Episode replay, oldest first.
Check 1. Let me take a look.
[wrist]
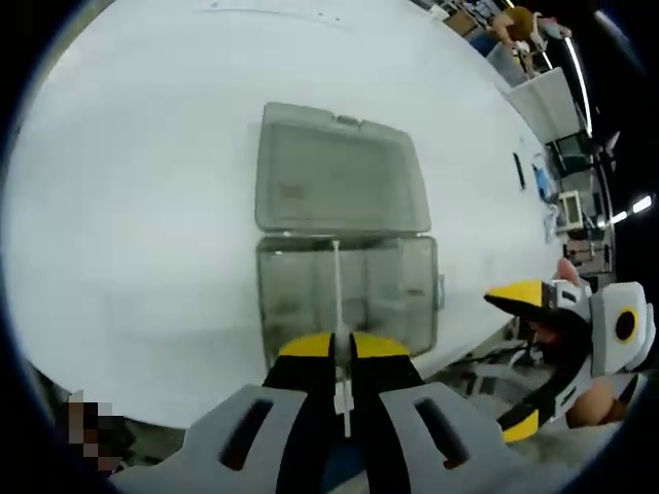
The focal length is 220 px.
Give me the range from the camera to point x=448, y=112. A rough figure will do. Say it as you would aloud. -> thirty-three centimetres
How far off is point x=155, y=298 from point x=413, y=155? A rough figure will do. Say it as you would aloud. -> thirty centimetres
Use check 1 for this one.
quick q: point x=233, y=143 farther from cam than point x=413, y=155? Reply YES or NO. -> NO
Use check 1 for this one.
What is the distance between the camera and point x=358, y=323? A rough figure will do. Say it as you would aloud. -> twenty-one centimetres
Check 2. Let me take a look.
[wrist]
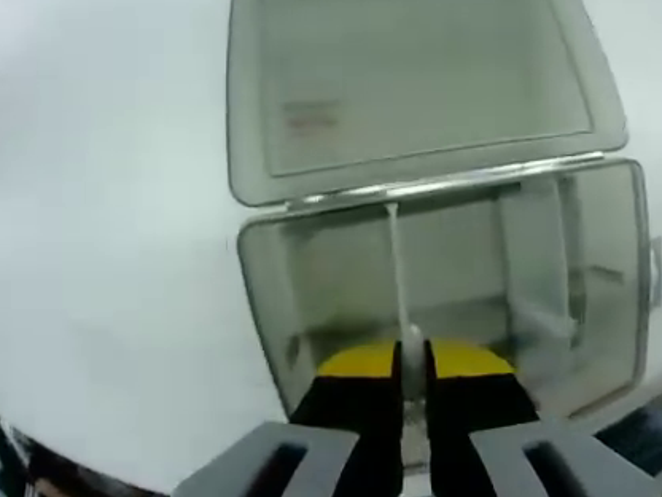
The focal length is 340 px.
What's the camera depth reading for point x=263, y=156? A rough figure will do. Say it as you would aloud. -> twelve centimetres
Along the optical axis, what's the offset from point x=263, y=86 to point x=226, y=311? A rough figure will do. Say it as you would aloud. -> four centimetres
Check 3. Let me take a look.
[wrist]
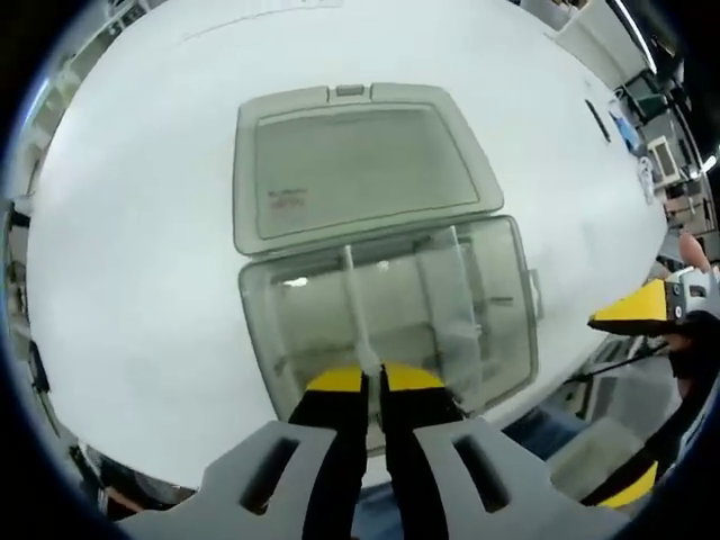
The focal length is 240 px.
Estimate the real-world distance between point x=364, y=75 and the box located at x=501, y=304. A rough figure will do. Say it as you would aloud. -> twenty-three centimetres
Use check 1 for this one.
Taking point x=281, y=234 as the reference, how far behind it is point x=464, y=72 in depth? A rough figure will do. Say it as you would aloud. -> twenty-nine centimetres
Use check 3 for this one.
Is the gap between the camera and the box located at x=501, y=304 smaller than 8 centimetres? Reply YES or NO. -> NO
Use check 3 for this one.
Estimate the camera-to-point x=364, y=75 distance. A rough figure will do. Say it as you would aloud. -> eighteen centimetres
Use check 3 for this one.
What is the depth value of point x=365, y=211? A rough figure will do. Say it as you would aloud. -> fourteen centimetres
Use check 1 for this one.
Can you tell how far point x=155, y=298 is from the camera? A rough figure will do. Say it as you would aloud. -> thirteen centimetres
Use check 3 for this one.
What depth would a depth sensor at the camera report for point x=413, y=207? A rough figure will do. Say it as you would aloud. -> fifteen centimetres
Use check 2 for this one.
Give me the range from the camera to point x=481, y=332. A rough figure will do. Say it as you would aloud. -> sixteen centimetres
